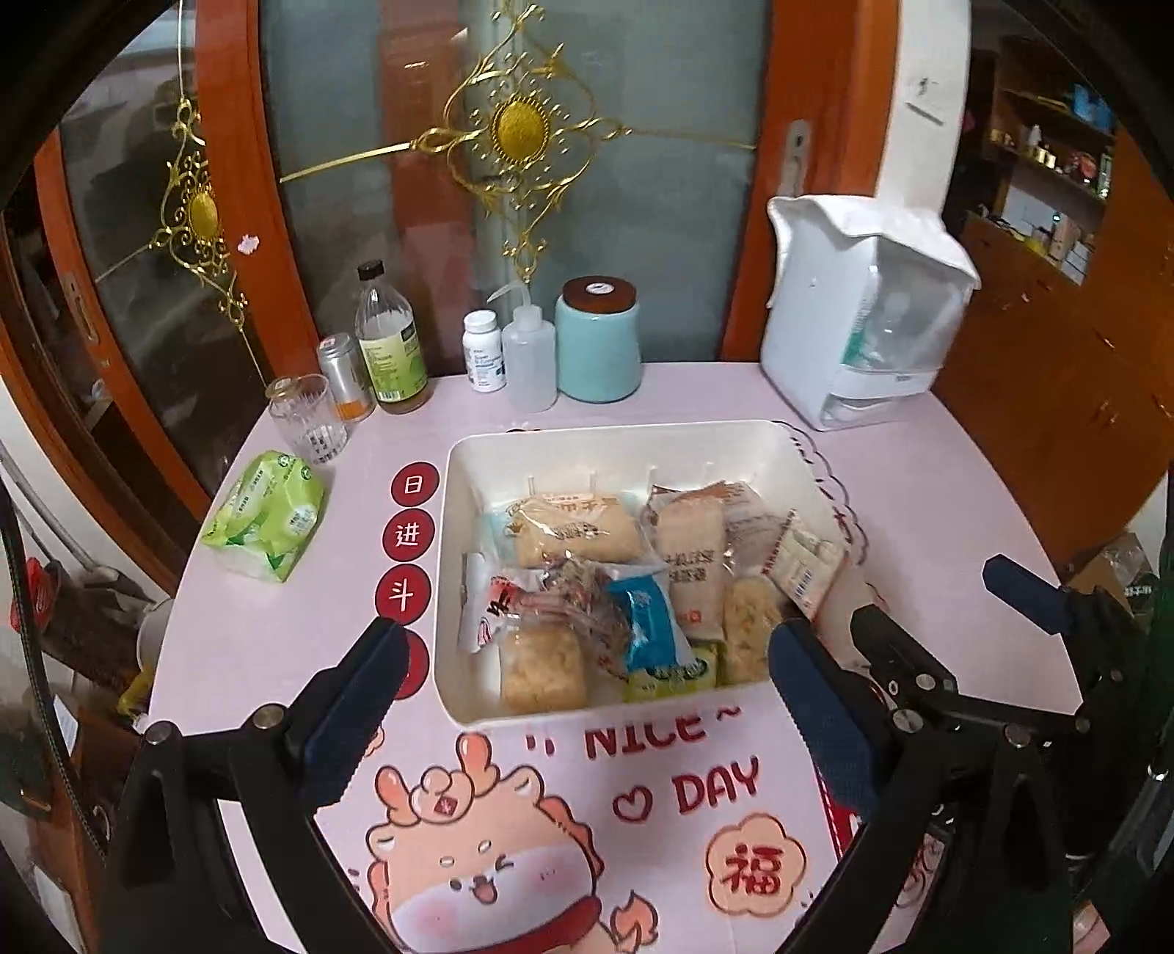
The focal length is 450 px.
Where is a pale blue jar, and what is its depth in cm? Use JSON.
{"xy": [599, 338], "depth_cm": 48.1}
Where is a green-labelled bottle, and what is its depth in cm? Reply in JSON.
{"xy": [388, 344], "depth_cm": 45.7}
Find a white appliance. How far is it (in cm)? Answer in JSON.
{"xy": [866, 309], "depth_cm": 41.2}
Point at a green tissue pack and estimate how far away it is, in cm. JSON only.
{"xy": [268, 514], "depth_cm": 38.3}
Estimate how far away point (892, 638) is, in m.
0.117
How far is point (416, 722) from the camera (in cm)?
30.4
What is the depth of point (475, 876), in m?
0.228
